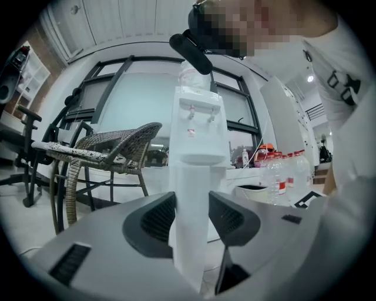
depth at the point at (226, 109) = 136.6 cm.
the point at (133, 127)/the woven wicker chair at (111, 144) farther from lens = The point at (133, 127).
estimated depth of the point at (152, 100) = 112.4 cm.
